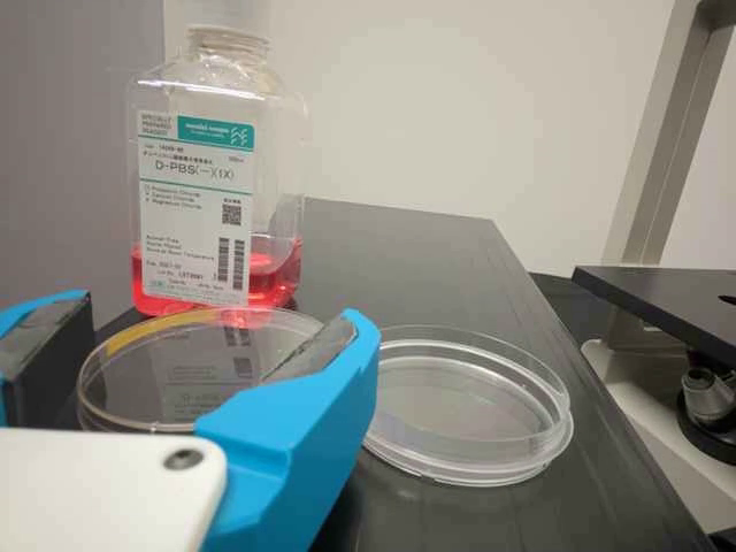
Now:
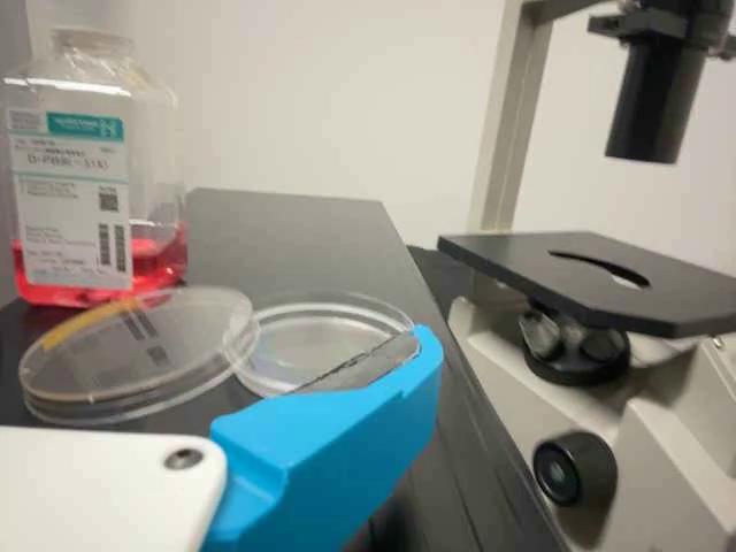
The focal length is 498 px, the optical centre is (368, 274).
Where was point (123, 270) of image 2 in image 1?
[239, 287]
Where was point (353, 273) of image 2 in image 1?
[474, 303]
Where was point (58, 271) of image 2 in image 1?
[174, 284]
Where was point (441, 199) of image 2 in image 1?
[550, 220]
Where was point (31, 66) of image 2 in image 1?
[165, 67]
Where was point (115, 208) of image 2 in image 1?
[238, 222]
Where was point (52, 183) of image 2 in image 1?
[177, 191]
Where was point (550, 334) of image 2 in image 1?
[721, 398]
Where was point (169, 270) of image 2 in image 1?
[282, 288]
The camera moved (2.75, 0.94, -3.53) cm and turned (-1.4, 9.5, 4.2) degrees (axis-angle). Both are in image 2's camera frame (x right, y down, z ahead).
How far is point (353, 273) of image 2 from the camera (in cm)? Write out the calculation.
In image 1: (474, 303)
Lens distortion: small
Without the rotation = (474, 303) rotated by (1.4, -9.5, -4.2) degrees = (391, 286)
Disparity in x = 391 - 353 = 38 px
Pixels from centre = 391 - 368 = 23 px
Depth = (focal length × move right - pixels from centre × move ahead) / disparity = (498 × 2.75 - 23 × (-3.53)) / 38 = (1369.5 - (-81.19)) / 38 = 1450.69 / 38 = 38.2 cm
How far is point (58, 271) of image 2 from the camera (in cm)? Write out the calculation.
In image 1: (174, 284)
Lens distortion: small
Without the rotation = (174, 284) rotated by (1.4, -9.5, -4.2) degrees = (72, 291)
Disparity in y = 291 - 271 = 20 px
Pixels from centre = 291 - 274 = 17 px
Depth = (focal length × move down - pixels from centre × move ahead) / disparity = (498 × 0.94 - 17 × (-3.53)) / 20 = (468.12 - (-60.01)) / 20 = 528.13 / 20 = 26.4 cm
